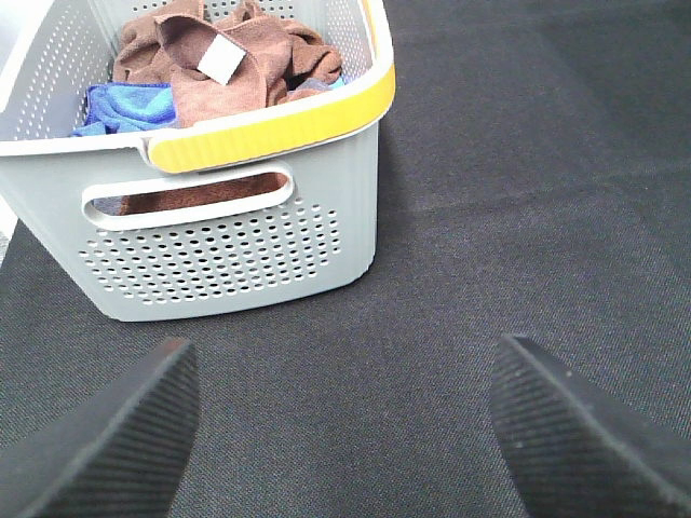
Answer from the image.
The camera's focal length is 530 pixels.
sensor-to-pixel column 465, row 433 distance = 35.4cm
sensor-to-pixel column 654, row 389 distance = 36.5cm
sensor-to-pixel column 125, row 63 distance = 55.8cm
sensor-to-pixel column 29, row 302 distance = 44.7cm
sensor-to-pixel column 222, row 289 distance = 39.4cm
